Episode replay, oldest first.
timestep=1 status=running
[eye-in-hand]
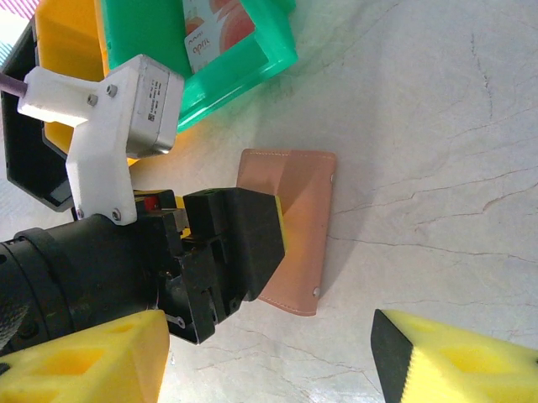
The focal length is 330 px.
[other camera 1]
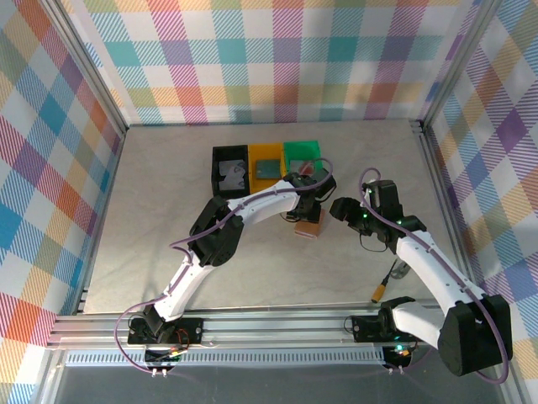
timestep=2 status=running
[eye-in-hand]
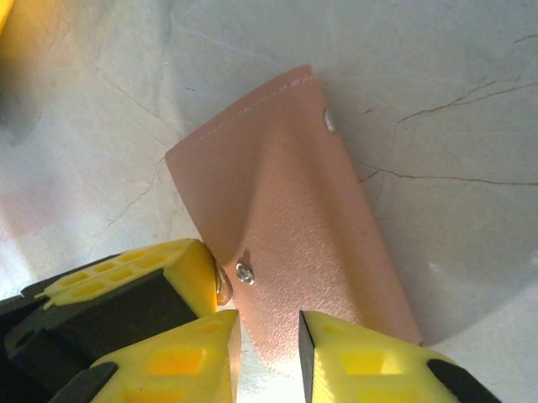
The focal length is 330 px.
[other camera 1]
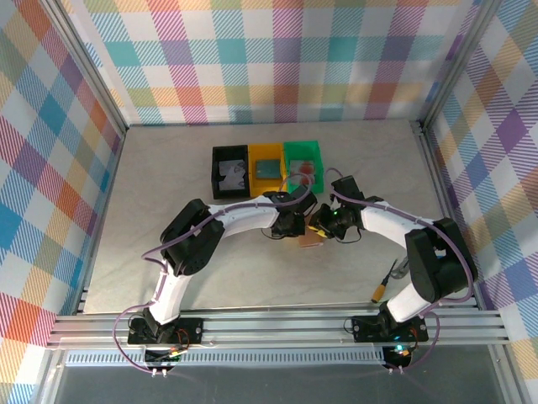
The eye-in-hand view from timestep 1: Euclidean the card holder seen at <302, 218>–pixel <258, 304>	8.7 cm
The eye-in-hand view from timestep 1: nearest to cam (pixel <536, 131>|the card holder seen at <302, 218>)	pixel <536, 131>
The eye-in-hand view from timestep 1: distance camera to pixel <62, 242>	13.0 cm
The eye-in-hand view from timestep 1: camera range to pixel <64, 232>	13.5 cm
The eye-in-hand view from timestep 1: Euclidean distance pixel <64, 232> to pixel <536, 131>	21.6 cm
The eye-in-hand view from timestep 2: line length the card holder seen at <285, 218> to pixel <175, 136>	7.3 cm
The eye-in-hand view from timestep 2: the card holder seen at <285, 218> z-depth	9.4 cm
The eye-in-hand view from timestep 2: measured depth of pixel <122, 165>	17.4 cm
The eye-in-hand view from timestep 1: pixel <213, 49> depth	27.3 cm
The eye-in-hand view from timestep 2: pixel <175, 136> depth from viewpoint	14.1 cm
